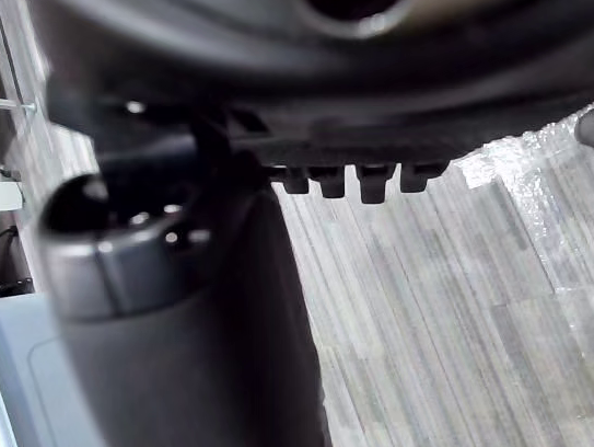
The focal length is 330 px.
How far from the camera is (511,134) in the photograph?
6.4 centimetres

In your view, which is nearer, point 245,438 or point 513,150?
point 245,438

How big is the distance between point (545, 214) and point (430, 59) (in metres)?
0.651

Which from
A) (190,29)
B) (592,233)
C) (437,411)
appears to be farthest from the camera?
(437,411)

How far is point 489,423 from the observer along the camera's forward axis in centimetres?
69.1

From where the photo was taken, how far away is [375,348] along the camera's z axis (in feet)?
2.723

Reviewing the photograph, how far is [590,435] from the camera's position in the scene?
1.895 feet

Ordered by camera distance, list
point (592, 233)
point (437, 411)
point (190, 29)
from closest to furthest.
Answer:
point (190, 29) < point (592, 233) < point (437, 411)

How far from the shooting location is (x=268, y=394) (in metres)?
0.064

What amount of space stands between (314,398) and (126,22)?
0.263 feet

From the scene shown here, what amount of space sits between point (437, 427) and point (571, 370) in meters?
0.341

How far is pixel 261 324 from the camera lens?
0.061 meters

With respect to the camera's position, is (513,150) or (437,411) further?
(437,411)

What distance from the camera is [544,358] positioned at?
1.958ft

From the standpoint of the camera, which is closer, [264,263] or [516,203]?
[264,263]

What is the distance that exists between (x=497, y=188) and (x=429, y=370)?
443mm

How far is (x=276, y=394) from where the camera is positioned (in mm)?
65

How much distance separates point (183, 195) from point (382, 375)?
906mm

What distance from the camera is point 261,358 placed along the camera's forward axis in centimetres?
6.2

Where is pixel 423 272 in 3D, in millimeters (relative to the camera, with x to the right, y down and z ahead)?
(279, 108, 706)

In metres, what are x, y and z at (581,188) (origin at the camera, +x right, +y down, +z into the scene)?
(0.471, -0.057, 0.510)

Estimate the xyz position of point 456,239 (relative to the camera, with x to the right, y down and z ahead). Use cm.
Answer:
(32.4, 3.3, 64.6)

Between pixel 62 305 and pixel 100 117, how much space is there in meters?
0.030
